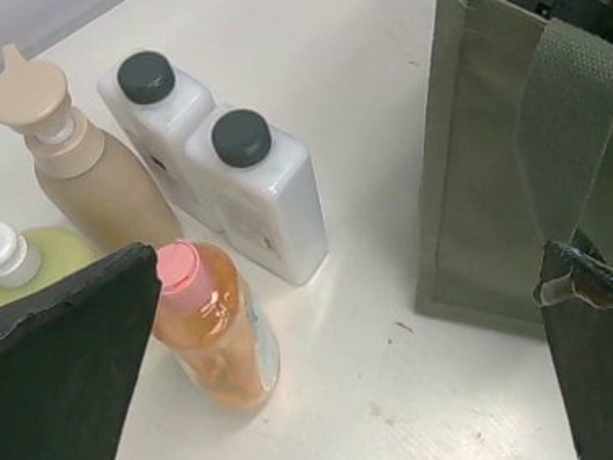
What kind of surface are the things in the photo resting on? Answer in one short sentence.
They are on a whitish surface with a few small marks and specks.

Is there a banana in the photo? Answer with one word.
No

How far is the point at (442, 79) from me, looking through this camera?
0.292 m.

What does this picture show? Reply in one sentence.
Several plastic bottles stand close together beside an olive-green fabric item, with dark gripper fingers at the edges of the view.

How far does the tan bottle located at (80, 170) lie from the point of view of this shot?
0.433 m.

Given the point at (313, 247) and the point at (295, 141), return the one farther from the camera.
The point at (313, 247).

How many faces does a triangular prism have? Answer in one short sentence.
A triangular prism has five faces.

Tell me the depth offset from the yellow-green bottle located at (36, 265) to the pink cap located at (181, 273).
-0.088 m.

